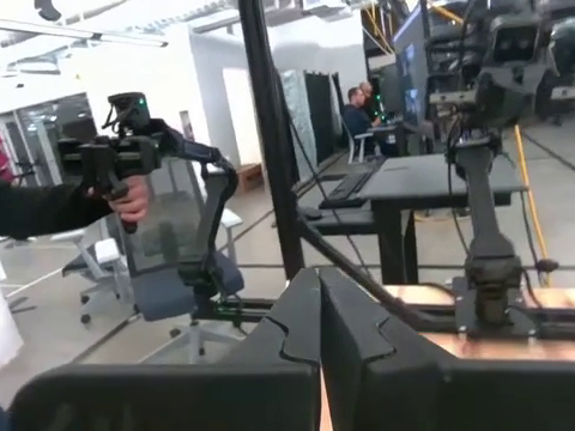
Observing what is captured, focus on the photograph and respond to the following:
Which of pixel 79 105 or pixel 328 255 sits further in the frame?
pixel 79 105

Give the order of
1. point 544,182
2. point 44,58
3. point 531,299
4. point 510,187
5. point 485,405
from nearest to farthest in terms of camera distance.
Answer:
point 485,405, point 531,299, point 510,187, point 544,182, point 44,58

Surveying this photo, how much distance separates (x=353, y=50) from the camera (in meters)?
5.410

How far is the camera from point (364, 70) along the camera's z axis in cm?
543.8

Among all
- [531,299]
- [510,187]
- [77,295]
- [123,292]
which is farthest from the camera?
[77,295]

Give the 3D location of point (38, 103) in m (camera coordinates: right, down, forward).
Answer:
(-3.054, -1.377, 4.677)

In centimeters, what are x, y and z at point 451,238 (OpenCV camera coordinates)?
(139.2, 19.9, 332.0)

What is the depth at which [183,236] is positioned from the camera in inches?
84.89

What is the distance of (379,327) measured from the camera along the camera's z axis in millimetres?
70

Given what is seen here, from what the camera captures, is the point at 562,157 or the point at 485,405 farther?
the point at 562,157

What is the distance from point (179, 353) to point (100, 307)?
1.155 metres

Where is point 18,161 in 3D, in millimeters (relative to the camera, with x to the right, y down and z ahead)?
(-3319, -674, 4688)

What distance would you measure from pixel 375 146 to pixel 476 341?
435.7 centimetres

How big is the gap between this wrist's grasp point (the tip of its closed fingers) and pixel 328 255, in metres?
0.657

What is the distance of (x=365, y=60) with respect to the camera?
5.298m

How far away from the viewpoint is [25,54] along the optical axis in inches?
178.26

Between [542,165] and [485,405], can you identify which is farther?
[542,165]

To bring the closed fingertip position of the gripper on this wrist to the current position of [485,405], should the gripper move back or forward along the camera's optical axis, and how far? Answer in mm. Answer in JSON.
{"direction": "back", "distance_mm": 74}

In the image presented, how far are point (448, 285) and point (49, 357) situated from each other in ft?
8.242

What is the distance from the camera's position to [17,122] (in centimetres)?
460.9

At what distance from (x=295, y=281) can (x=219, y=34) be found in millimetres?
6101

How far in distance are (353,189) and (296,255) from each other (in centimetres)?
74.5

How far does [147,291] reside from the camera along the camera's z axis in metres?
1.888

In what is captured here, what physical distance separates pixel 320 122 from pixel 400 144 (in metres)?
1.920

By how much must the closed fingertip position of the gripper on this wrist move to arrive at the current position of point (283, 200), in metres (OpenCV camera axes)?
(-0.017, -0.048, 0.639)

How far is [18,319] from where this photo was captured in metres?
3.010

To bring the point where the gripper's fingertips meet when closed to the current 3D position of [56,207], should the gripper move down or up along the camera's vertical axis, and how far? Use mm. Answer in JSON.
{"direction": "up", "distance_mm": 33}
